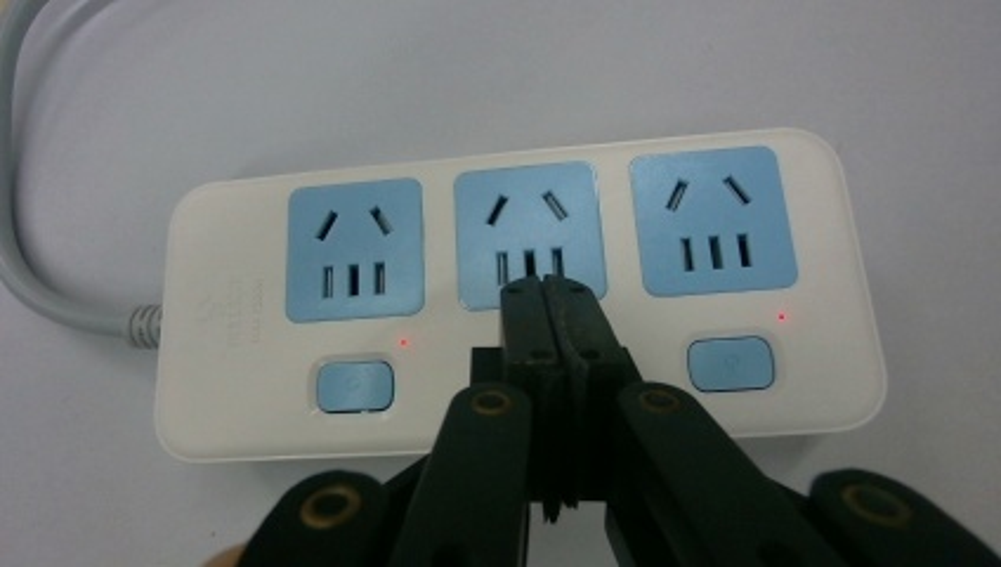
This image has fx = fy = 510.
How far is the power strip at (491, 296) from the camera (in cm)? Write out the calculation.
Physical size ~ 16.4 cm
Opposite edges: (165, 312), (863, 278)
Size in pixels = sqrt((863 - 165)**2 + (312 - 278)**2) = 699 px
Depth = focal length * physical size / size in pixels = 510 * 16.4 / 699 = 12.0 cm
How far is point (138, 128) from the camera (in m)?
0.17
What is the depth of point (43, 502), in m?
0.15
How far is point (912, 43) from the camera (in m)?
0.15
